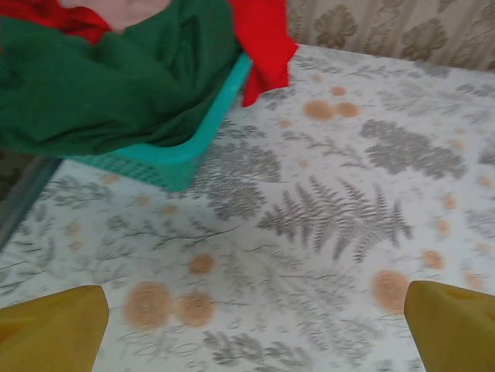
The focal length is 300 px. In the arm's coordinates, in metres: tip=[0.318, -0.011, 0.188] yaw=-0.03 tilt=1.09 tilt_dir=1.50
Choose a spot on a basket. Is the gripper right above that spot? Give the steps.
Basket: at (158, 162)
Where the gripper would land: (236, 362)
Gap right in the picture ~ -0.060 m
Gap up in the picture ~ 0.109 m
Picture right, in the arm's axes = (cos(yaw), sin(yaw)) = (cos(-0.03), sin(-0.03)) = (1.000, -0.030)
Picture up, in the arm's axes = (-sin(yaw), cos(yaw)) = (0.030, 1.000)
Move = gap right * picture right + gap up * picture up = -0.060 * (1.000, -0.030) + 0.109 * (0.030, 1.000) = (-0.057, 0.111) m
Goal = tip + move = (0.318, -0.011) + (-0.057, 0.111) = (0.261, 0.100) m
Length of the move = sqrt((-0.057)**2 + 0.111**2) = 0.125 m
Lined up (within 0.02 m)? 0.125 >= 0.02, so no
